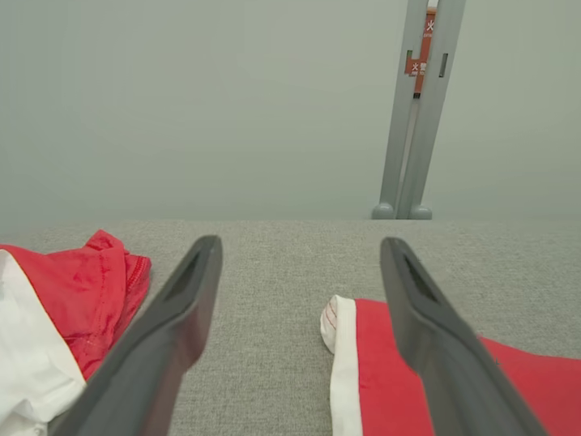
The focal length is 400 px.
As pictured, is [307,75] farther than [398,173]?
No

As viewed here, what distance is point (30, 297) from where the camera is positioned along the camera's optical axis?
9.40 inches

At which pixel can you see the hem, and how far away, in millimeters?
(343,403), 197 millimeters

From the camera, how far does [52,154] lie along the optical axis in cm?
66.5

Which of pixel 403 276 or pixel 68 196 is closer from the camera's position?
pixel 403 276

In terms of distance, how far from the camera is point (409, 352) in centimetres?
8.4

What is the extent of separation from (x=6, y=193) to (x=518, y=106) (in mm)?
887

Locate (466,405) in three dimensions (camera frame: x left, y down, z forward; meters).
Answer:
(-0.029, 0.031, 0.063)

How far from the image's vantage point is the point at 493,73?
0.613 metres

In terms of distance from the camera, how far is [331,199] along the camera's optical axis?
0.721 meters

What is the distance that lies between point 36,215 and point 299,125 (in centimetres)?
50.8

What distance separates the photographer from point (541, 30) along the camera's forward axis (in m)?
0.584

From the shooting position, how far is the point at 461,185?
0.704 metres

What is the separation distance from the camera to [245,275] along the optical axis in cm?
31.6

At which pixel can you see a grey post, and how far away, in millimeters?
(417, 87), 629 millimeters

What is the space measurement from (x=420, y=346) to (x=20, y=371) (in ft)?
0.748

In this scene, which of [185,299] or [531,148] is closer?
[185,299]

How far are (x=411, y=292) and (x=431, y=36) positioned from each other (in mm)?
610

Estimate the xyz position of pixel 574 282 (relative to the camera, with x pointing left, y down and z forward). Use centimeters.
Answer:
(-23.1, 5.2, 31.6)
